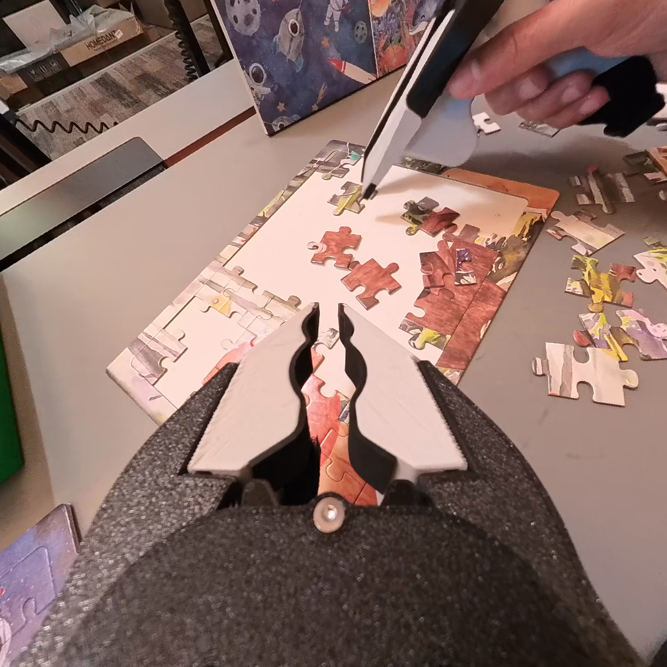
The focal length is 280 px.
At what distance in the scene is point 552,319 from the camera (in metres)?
0.171

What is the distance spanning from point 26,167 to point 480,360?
2.136 metres

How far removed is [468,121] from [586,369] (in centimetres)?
16.3

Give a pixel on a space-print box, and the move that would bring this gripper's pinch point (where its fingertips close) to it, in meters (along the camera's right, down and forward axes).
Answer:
(306, 54), offset (-0.027, -0.273, 0.135)

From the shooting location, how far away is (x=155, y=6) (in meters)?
2.537

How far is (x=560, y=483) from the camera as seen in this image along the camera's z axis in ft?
0.444

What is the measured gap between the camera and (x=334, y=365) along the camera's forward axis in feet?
0.598

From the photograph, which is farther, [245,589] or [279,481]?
[279,481]

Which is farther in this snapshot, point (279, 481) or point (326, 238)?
point (326, 238)

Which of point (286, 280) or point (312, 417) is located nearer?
point (312, 417)

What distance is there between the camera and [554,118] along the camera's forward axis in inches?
7.05

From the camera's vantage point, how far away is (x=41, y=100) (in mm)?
2468

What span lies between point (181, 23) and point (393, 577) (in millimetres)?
2023

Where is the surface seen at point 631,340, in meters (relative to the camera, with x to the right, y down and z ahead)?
(0.168, 0.004, 0.158)

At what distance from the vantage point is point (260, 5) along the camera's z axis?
25.3 cm

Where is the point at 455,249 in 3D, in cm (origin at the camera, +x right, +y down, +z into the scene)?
(9.0, -6.2, 20.6)

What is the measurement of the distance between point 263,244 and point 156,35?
13.156 feet

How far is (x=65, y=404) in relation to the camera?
205 millimetres
